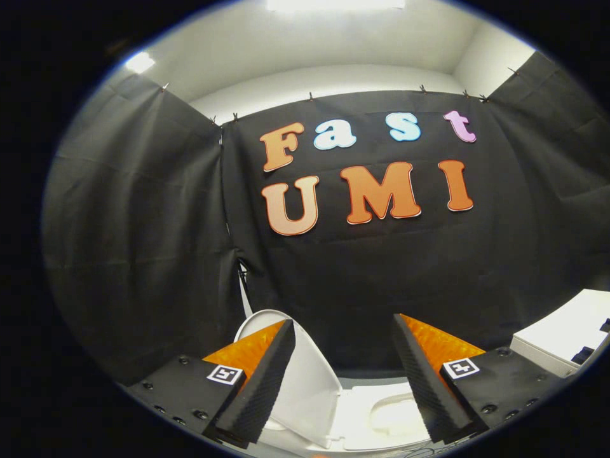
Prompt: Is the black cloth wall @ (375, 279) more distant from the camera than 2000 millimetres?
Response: no

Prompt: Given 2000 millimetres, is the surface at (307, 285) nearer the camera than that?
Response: yes

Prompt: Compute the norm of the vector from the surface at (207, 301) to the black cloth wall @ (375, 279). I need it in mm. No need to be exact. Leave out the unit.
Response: 865

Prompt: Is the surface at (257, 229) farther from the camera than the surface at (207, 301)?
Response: yes

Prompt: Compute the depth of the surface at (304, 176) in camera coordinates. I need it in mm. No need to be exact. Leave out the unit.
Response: 1101

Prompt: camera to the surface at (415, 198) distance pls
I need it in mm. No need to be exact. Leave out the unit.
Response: 919

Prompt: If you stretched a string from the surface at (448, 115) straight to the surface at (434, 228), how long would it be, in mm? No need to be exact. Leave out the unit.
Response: 890

